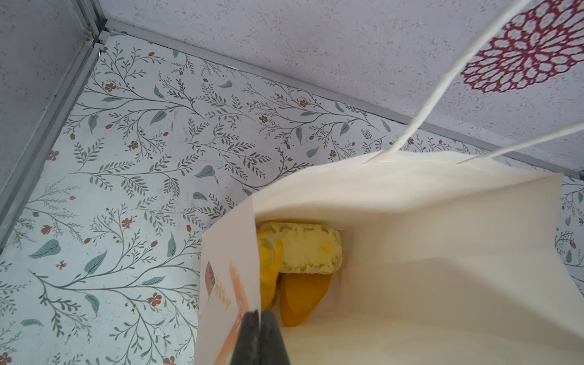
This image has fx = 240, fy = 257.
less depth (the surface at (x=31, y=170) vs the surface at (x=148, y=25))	surface at (x=31, y=170)
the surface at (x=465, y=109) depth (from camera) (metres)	0.574
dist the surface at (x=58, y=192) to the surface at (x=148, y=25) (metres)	0.326
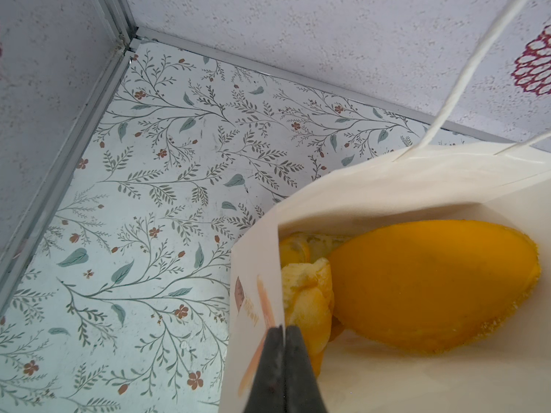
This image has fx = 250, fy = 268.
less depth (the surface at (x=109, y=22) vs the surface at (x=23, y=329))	surface at (x=23, y=329)
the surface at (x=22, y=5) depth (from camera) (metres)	0.308
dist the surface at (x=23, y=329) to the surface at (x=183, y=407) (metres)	0.204
